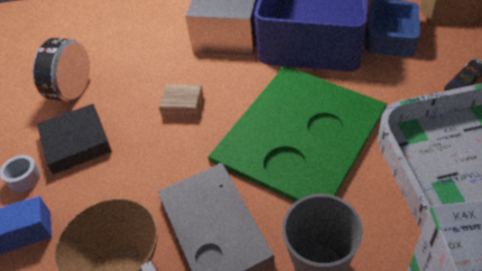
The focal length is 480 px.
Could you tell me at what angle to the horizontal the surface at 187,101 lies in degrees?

1

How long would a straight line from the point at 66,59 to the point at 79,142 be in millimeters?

118

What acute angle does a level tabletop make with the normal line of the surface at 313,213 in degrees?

8

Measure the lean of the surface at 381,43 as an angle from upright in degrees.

0

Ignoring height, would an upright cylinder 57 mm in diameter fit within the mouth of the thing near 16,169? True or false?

False.

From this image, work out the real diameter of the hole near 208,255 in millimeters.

28

